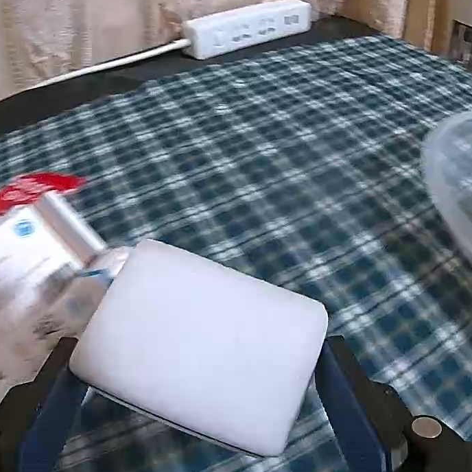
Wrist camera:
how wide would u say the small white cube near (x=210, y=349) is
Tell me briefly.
I'd say 58 mm.
